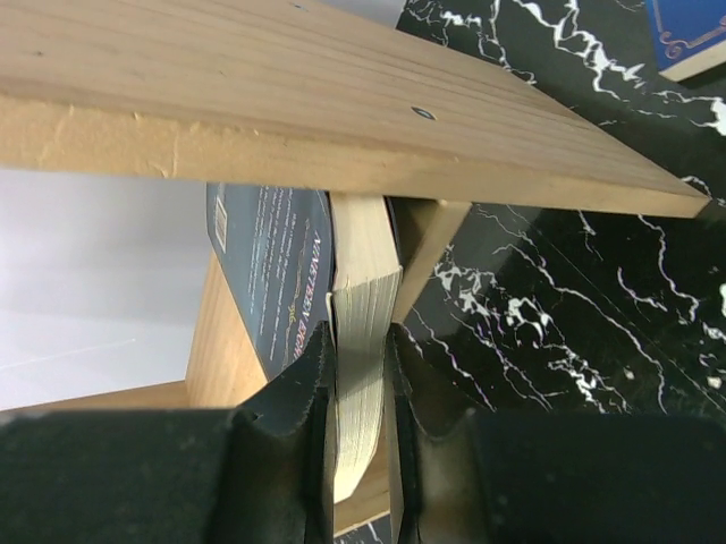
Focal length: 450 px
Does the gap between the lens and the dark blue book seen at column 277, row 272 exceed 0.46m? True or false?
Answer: false
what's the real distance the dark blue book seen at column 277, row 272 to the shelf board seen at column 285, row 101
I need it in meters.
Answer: 0.087m
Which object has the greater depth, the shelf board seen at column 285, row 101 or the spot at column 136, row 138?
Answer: the shelf board seen at column 285, row 101
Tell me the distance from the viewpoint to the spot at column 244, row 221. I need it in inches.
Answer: 9.0in
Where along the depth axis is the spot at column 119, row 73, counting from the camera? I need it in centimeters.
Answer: 9.7cm
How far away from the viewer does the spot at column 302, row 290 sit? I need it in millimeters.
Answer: 166mm
